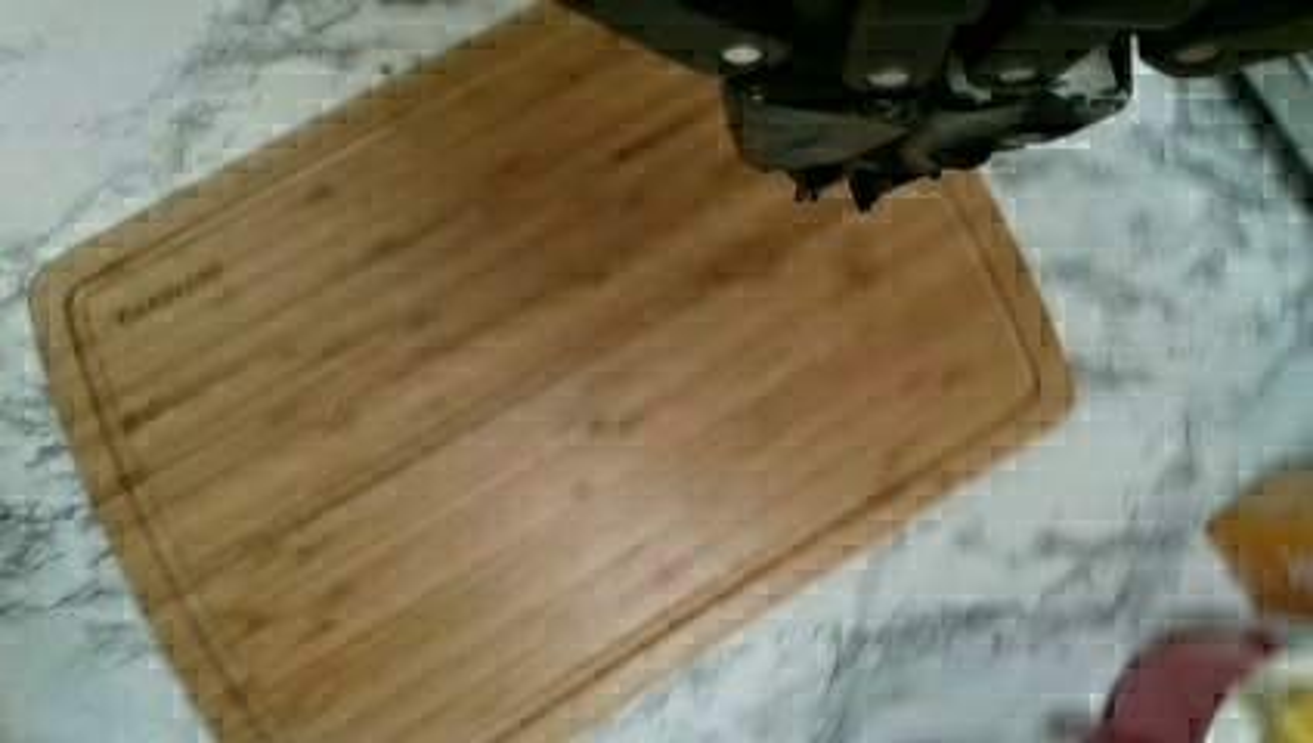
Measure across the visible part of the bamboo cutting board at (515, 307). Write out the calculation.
Real span ≈ 29.8 cm
Opposite edges: (396, 82), (698, 651)
Span in the image = √((698 − 396)² + (651 − 82)²) = 644 px
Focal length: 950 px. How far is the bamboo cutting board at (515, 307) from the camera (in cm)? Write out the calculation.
Depth = focal length × real span ÷ span in the image = 950 × 29.8 ÷ 644 = 44.0 cm
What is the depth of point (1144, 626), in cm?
45.5
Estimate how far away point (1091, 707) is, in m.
0.447
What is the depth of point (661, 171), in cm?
45.3
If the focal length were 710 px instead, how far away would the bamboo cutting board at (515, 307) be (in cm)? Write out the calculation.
Depth = focal length × real span ÷ span in the image = 710 × 29.8 ÷ 644 = 32.9 cm
